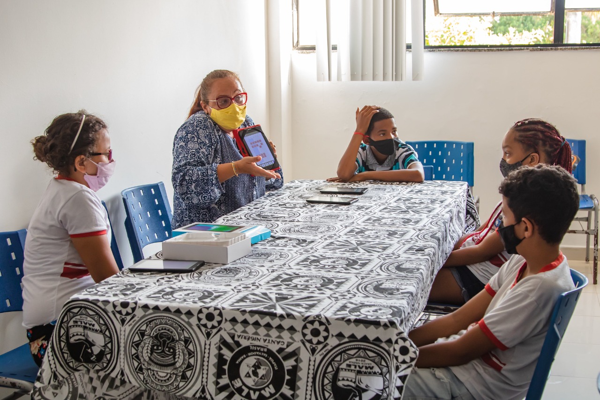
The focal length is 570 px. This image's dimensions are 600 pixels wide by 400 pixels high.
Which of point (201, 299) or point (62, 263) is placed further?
point (62, 263)

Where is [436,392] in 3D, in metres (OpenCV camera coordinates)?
(0.35, 0.49, 1.45)

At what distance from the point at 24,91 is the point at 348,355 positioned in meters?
1.72

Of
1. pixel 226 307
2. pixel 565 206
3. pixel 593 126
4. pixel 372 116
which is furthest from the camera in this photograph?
pixel 593 126

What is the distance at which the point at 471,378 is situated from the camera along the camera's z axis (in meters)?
1.46

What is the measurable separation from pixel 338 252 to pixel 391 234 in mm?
303

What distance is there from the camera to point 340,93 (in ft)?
15.2

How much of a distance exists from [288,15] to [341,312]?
12.6 feet

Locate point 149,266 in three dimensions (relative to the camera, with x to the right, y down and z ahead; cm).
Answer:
(-42, 18, 158)

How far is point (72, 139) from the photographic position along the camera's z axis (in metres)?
1.88

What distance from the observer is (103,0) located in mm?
2633

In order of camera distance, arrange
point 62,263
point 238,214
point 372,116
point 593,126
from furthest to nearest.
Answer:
point 593,126 > point 372,116 > point 238,214 > point 62,263

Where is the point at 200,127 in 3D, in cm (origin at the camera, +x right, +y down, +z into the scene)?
(-46, -33, 261)

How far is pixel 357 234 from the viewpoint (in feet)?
6.42

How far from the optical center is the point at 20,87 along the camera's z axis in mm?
2168

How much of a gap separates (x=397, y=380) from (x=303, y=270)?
0.48m

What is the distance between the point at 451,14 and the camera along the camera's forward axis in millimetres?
4371

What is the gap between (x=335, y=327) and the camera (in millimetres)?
1172

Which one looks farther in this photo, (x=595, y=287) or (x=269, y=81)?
(x=269, y=81)

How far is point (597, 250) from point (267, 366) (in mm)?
3278

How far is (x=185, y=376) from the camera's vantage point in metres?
1.25

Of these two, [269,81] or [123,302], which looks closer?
[123,302]

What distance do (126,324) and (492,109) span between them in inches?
144
